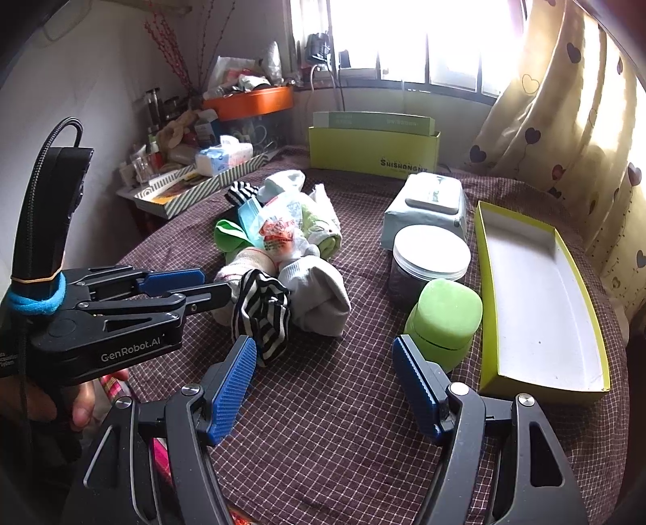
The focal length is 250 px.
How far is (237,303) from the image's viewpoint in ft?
0.638

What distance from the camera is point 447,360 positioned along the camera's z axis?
15.3cm

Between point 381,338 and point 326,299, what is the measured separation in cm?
6.0

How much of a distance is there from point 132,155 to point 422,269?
103.3cm

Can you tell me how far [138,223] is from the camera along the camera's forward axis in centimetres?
92.4

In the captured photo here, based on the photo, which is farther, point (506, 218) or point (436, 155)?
point (436, 155)

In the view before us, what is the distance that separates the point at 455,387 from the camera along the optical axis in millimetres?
71

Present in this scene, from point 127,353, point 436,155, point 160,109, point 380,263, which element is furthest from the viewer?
point 160,109

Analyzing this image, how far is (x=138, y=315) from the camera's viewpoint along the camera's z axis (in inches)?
3.91

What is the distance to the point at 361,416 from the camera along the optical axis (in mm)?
158

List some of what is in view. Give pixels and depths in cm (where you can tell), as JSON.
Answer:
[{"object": "long yellow-green cardboard tray", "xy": [541, 299]}, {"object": "green lidded jar", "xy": [446, 319], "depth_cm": 14.7}]

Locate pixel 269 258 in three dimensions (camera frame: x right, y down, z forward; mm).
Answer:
(-54, -16, 247)

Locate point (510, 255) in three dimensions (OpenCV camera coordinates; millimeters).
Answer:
(259, -25, 270)

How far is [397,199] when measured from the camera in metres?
0.276

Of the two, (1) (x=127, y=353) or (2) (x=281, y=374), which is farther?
(2) (x=281, y=374)

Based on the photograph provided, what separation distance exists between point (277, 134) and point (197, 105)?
1.159 ft

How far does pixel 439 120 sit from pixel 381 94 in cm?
17.6

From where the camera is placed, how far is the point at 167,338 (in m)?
0.105
